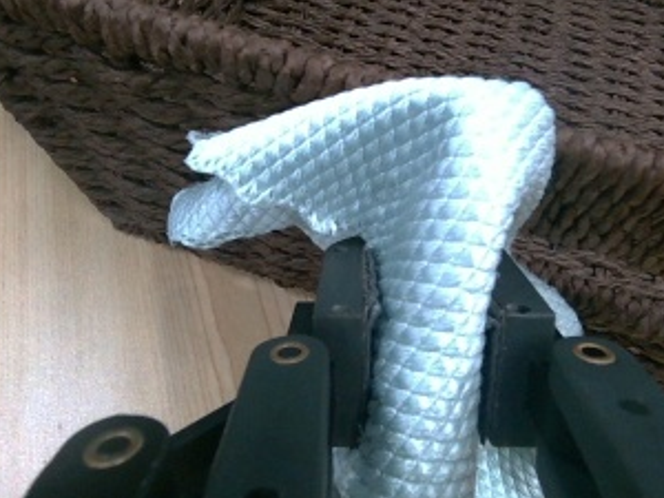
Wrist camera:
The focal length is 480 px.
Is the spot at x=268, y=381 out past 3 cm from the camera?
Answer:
Yes.
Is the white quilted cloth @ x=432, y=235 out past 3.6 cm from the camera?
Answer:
Yes.
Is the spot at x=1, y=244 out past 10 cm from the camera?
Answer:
Yes.
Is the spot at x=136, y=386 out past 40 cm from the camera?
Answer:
No.
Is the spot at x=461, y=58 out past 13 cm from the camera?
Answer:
Yes.
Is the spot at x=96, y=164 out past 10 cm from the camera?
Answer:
Yes.
